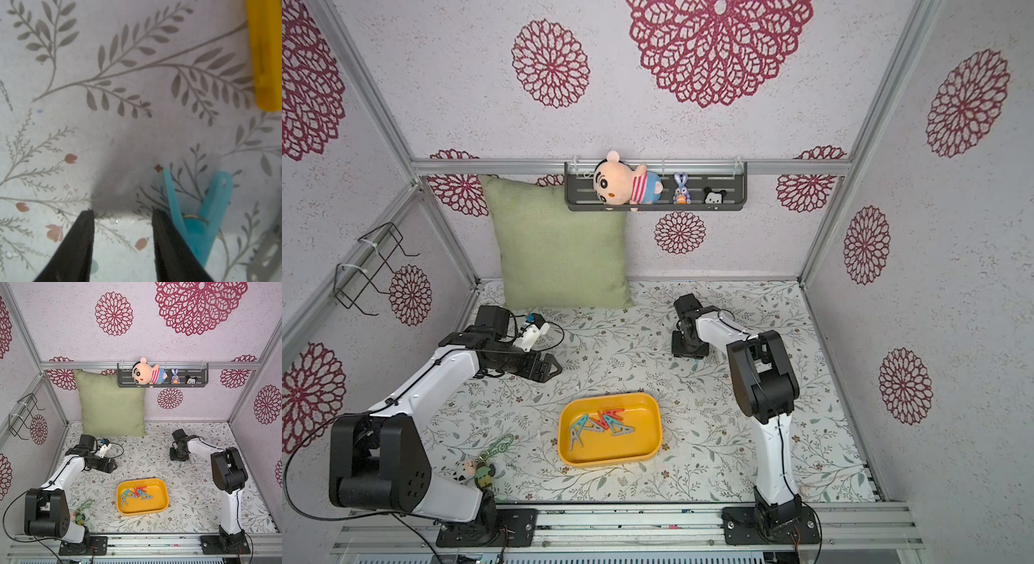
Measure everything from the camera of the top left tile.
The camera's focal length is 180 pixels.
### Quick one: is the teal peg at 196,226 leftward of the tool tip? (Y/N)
N

